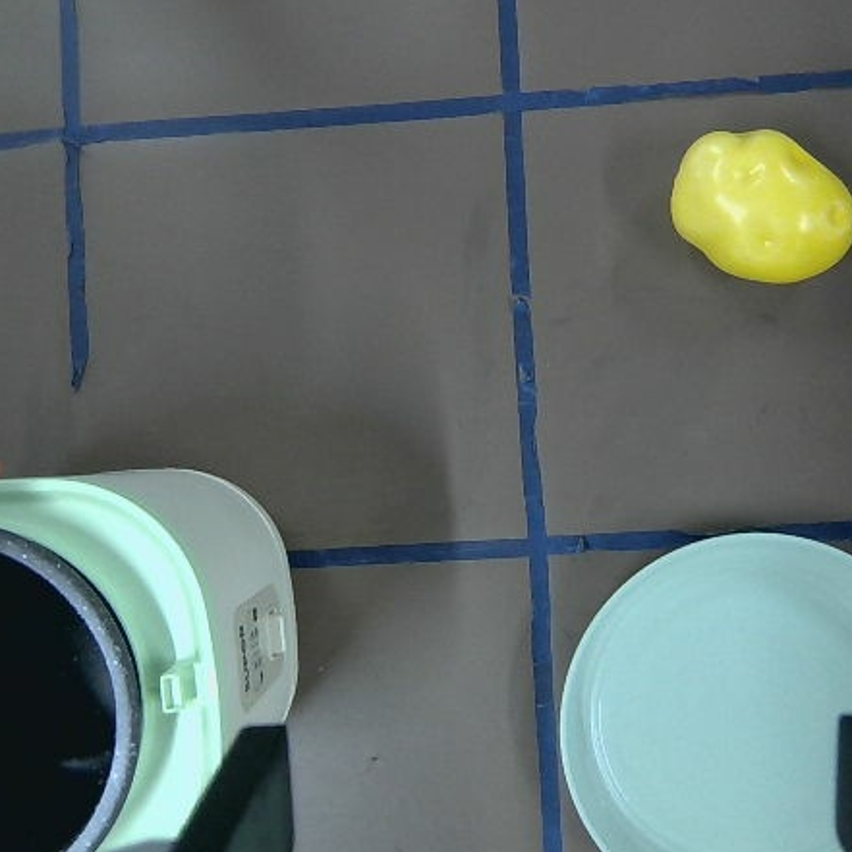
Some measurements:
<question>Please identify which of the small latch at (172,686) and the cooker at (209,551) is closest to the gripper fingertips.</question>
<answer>The small latch.</answer>
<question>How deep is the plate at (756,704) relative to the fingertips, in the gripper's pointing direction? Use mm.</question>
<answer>298mm.</answer>
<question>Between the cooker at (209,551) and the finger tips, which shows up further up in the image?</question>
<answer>The cooker at (209,551).</answer>
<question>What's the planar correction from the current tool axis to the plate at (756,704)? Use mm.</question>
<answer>Right by 126mm / down by 122mm.</answer>
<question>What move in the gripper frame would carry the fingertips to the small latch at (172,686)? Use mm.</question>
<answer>Left by 123mm / down by 50mm / forward by 145mm.</answer>
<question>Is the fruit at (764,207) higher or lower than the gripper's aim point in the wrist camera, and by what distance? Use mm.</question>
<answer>Up by 132mm.</answer>
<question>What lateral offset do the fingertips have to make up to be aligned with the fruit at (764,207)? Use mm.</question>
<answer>Right by 118mm.</answer>
